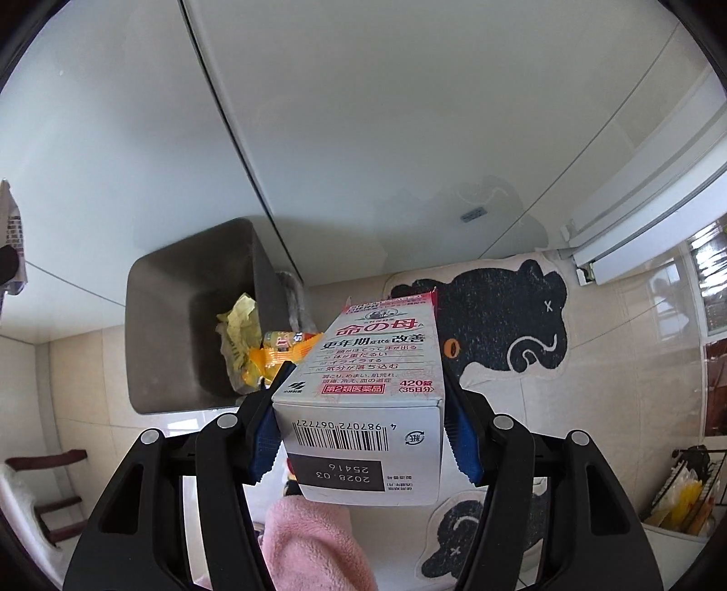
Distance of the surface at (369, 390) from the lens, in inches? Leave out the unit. 3.2
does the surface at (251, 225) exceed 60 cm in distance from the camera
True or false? False
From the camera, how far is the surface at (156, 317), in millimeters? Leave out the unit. 293
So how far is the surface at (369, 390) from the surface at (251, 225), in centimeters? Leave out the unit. 24.1
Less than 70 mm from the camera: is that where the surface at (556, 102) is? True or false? False
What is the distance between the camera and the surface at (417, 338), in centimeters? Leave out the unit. 11.3
